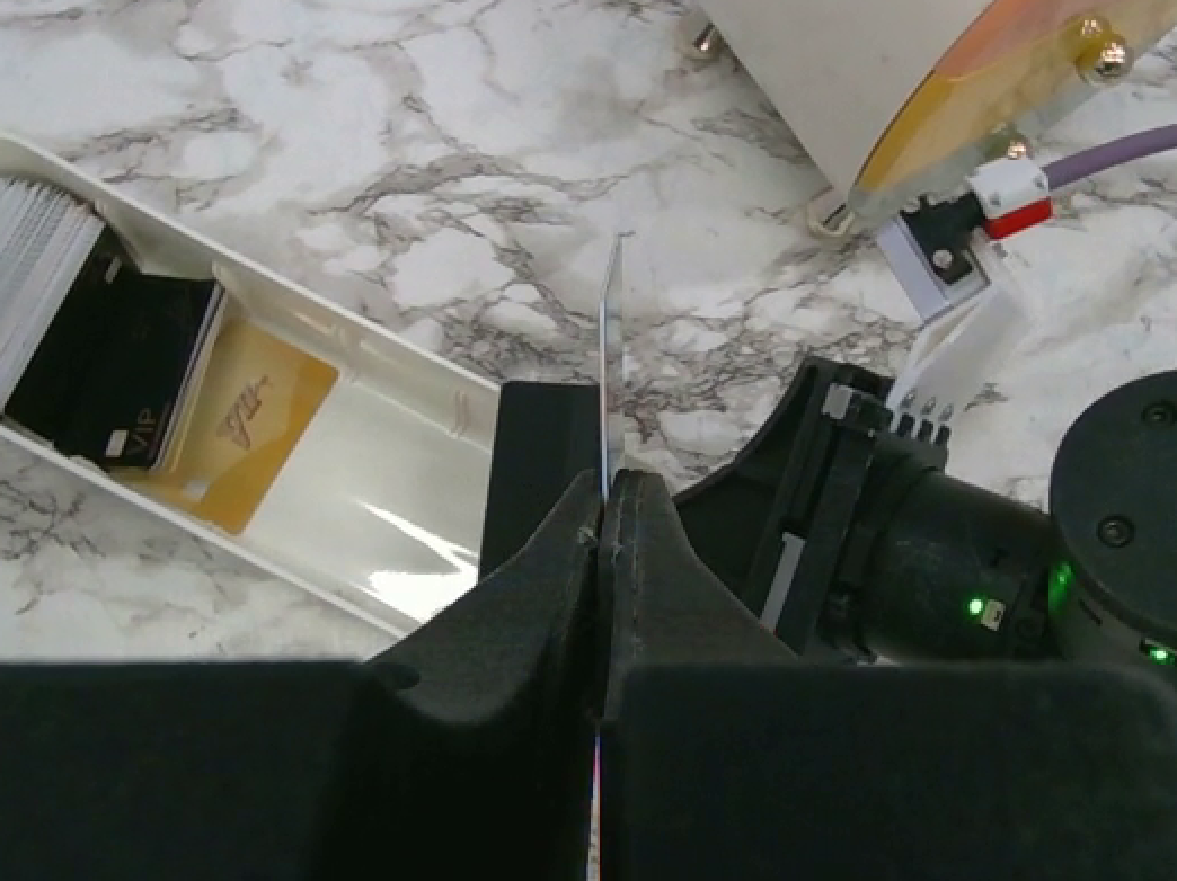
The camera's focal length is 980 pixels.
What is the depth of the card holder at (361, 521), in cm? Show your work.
Actual size ~ 11.5 cm
Opposite edges: (107, 491), (230, 253)
Size in the image = sqrt((230 - 107)**2 + (491 - 253)**2) = 268 px
Distance = focal length * actual size / size in the image = 980 * 11.5 / 268 = 42.1 cm
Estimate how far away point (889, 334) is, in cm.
51.1
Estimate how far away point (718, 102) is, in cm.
53.7
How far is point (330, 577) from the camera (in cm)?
42.1
